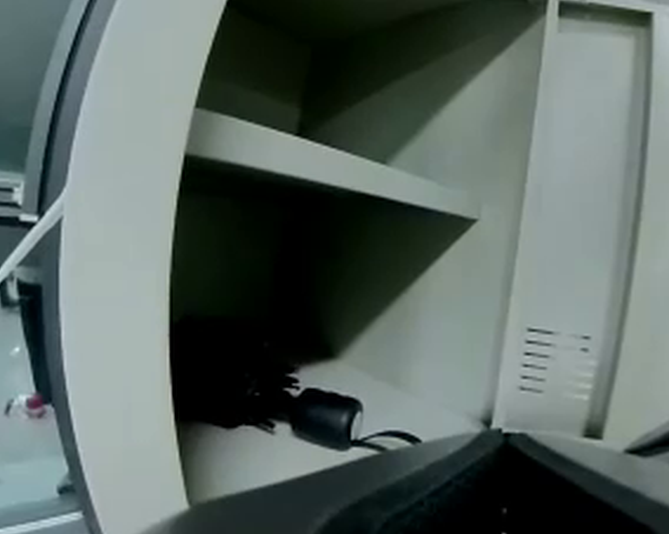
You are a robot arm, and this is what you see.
Operator: Guess how far the spot at pixel (352, 410) is from the lens.
Robot: 10.7 inches
Operator: Compare the depth of the spot at pixel (498, 363) and the spot at pixel (658, 368). Which is farther?
Robot: the spot at pixel (498, 363)
Operator: Need the farther of the spot at pixel (436, 165) and the spot at pixel (583, 78) from the camera.
Robot: the spot at pixel (436, 165)
